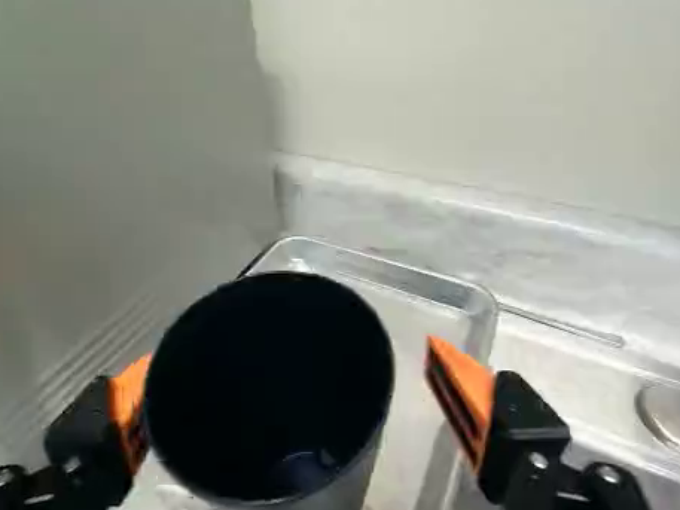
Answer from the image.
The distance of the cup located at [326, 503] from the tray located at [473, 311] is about 0.273 metres.
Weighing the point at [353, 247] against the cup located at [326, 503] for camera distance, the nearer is the cup located at [326, 503].
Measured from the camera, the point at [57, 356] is 0.192 metres away.
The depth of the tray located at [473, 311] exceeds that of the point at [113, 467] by 0.237 metres.
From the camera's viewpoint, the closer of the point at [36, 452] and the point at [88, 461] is the point at [88, 461].
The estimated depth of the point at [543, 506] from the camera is 0.099 metres.
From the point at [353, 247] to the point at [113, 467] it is 0.331 metres.
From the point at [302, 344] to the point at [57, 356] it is 0.153 metres.
